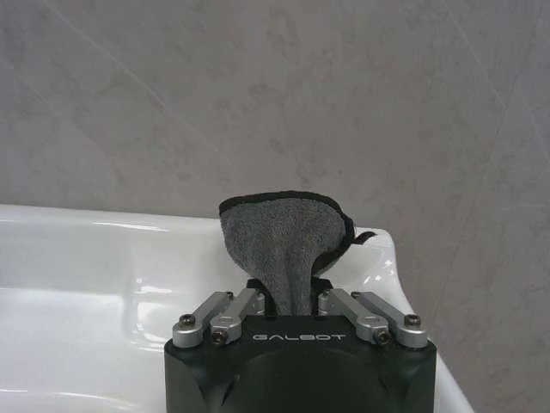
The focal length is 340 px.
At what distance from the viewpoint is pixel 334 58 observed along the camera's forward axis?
245 mm

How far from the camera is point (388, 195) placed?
0.950ft

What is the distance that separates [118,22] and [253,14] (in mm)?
94

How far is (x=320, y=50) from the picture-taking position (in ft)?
0.794

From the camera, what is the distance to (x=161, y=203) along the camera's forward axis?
0.929 ft

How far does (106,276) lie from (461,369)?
1.273 ft

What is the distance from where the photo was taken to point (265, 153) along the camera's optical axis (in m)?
0.271

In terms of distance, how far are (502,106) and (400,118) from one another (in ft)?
0.269

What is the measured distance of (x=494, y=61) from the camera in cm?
25.0

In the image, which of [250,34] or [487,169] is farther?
[487,169]

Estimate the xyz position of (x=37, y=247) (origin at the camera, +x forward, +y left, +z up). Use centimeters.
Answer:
(26.6, 18.7, -3.1)

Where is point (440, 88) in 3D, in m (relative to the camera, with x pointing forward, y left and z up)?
(0.256, -0.131, 0.093)

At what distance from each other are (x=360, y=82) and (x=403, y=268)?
17.7 centimetres

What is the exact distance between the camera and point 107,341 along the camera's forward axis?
9.63 inches

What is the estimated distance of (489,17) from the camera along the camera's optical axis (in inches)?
9.37

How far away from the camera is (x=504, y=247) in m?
0.316

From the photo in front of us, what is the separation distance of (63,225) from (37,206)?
0.033 m

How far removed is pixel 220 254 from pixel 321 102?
142 millimetres

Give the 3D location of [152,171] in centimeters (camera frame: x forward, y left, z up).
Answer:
(27.2, 9.6, 3.0)
